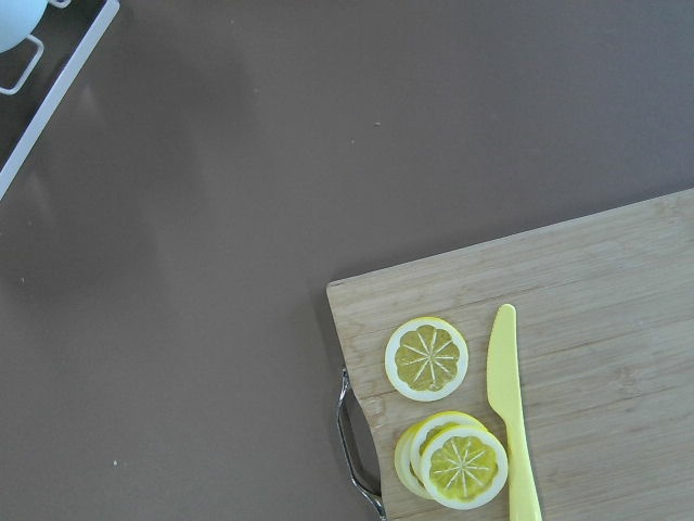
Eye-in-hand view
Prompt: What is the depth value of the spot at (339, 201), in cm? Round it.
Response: 37 centimeters

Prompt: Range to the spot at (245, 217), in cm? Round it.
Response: 37 centimeters

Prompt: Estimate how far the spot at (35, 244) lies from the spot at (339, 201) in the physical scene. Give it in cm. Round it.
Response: 23 centimeters

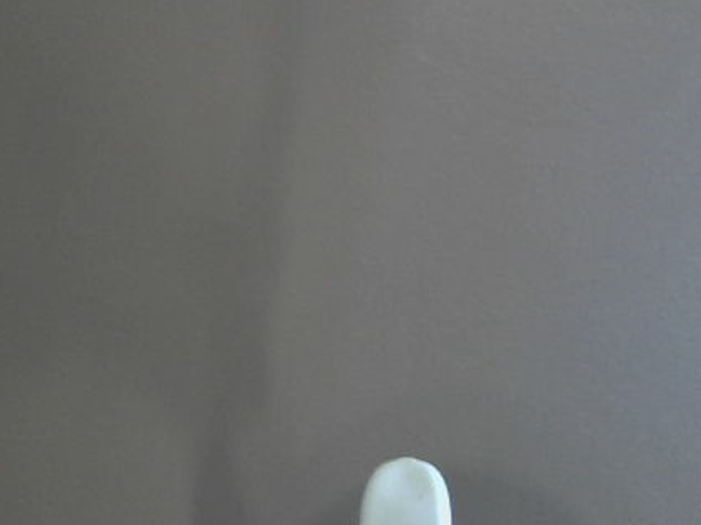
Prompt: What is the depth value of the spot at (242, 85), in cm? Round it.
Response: 25 centimeters

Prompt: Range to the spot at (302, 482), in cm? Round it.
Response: 25 centimeters

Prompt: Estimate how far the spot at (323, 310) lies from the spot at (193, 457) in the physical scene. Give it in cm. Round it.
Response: 6 centimeters

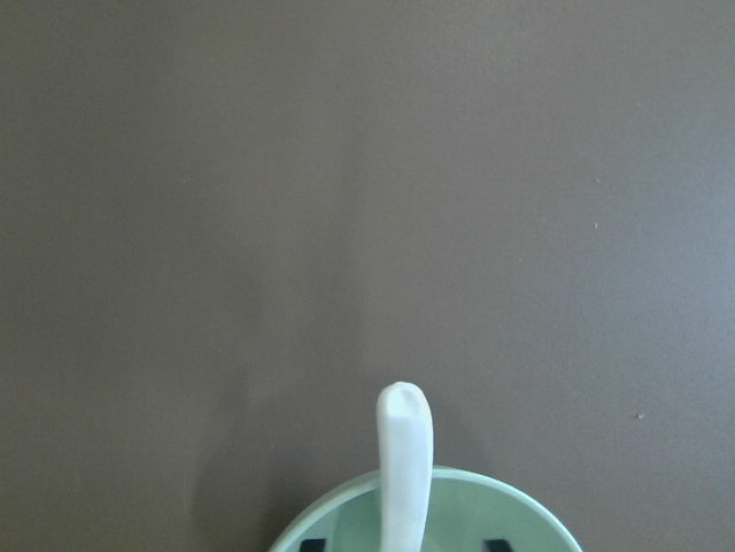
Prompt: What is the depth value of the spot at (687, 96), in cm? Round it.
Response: 27 centimeters

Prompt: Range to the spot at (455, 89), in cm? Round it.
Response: 25 centimeters

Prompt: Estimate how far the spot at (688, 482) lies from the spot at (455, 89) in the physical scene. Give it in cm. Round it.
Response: 22 centimeters

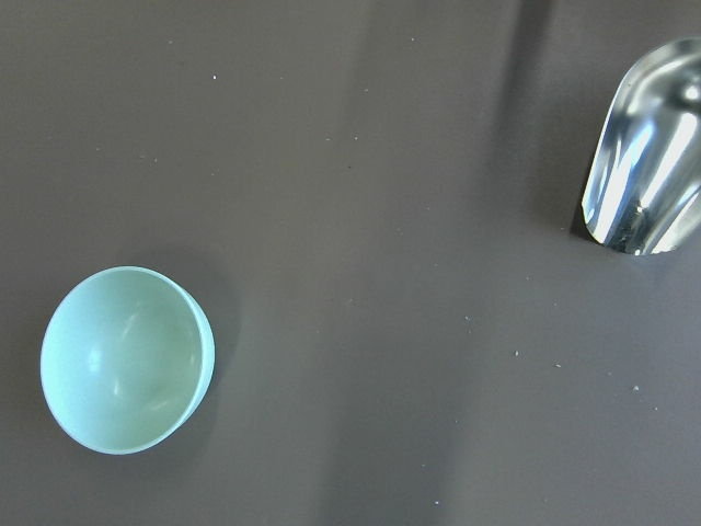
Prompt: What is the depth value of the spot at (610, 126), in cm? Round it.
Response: 36 centimeters

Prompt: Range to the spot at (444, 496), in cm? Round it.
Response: 36 centimeters

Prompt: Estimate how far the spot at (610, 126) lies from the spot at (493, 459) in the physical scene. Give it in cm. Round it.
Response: 25 centimeters

